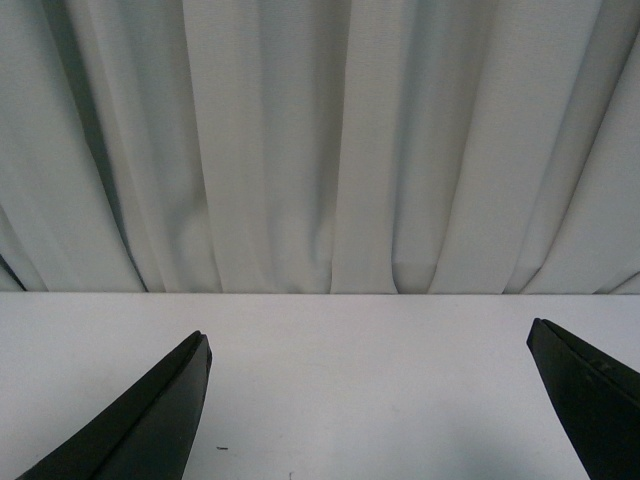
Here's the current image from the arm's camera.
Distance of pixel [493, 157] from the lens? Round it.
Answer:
The camera is 0.38 meters from pixel [493, 157].
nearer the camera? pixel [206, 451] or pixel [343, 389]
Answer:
Closer: pixel [206, 451]
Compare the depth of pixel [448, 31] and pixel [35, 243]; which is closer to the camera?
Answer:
The closer one is pixel [448, 31].
